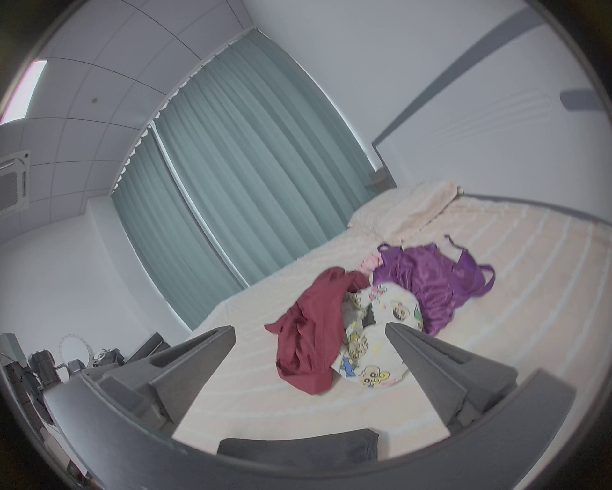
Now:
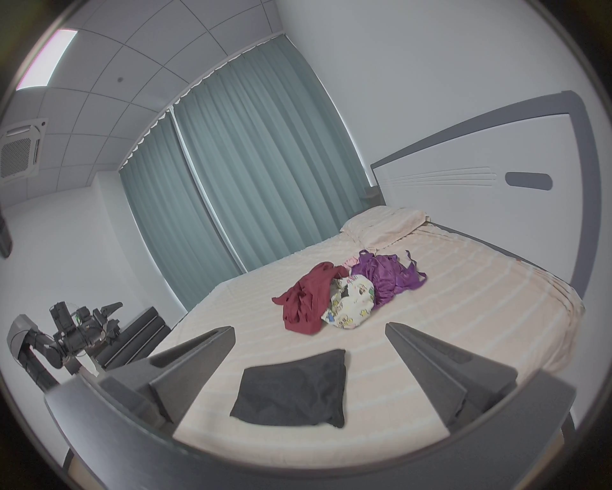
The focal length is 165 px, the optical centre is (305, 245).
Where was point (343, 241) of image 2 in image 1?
[352, 237]
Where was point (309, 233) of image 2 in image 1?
[312, 234]
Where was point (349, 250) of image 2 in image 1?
[363, 247]
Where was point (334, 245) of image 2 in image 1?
[343, 244]
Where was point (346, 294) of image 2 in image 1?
[371, 320]
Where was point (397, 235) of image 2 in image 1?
[424, 217]
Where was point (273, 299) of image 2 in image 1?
[267, 326]
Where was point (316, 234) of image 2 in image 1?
[320, 235]
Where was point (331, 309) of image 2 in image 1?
[348, 351]
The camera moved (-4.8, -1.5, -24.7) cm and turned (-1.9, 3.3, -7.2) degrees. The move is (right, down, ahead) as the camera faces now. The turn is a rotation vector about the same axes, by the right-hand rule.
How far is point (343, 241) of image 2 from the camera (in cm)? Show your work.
Match in image 1: (352, 237)
Lens distortion: small
With the camera's turn undone = (352, 237) rotated by (1.9, -3.3, 7.2) degrees = (343, 237)
Disparity in y = 237 - 241 = -4 px, too small to triangulate
Estimated depth: about 124.2 cm
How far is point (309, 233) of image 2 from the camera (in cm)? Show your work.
Match in image 1: (312, 234)
Lens distortion: small
With the camera's turn undone = (312, 234) rotated by (1.9, -3.3, 7.2) degrees = (304, 229)
Disparity in x = 304 - 309 = -5 px, too small to triangulate
Estimated depth: about 186.4 cm
